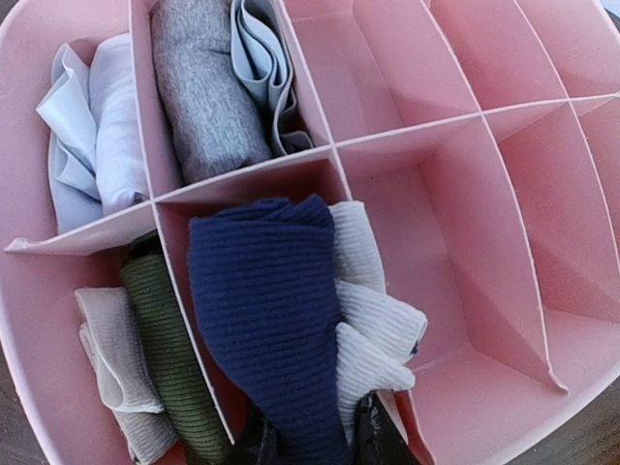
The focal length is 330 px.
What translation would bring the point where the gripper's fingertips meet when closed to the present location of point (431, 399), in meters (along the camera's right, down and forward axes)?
(0.052, 0.023, 0.038)

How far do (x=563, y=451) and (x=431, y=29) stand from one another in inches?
12.02

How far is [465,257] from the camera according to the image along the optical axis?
14.9 cm

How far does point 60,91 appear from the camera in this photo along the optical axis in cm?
9.1

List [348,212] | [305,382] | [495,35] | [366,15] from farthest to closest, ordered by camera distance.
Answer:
[366,15] > [495,35] > [348,212] > [305,382]

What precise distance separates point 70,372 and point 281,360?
0.092m

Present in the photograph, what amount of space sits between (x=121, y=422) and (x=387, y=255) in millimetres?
146

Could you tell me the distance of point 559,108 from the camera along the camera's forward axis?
11.6cm

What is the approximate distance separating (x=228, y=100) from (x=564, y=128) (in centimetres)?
14.8

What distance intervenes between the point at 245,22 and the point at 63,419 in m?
0.164

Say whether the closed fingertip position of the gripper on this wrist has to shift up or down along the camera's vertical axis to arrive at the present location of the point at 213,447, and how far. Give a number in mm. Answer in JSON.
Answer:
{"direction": "down", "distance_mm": 29}

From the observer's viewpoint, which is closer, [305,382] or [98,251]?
[305,382]

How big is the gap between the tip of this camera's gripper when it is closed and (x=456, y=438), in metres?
0.059

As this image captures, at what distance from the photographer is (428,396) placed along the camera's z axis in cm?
13.3

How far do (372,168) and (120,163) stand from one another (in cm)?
10.5

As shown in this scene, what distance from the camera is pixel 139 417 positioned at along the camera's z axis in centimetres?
10.6

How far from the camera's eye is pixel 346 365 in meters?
0.076

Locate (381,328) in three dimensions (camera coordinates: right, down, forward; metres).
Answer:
(0.018, 0.026, 0.083)

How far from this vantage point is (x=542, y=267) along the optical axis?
0.516 ft

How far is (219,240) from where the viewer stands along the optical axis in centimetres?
7.7

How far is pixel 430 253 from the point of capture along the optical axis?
0.170 metres

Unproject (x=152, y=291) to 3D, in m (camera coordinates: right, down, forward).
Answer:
(-0.062, 0.023, 0.114)

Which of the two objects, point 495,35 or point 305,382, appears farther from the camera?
point 495,35

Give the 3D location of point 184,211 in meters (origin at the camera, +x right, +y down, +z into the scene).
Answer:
(-0.044, -0.006, 0.104)

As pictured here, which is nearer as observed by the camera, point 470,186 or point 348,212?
point 348,212

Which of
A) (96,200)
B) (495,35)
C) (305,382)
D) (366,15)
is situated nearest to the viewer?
(305,382)

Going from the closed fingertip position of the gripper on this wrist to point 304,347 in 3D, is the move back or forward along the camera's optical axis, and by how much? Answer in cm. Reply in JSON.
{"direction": "back", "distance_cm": 1.8}
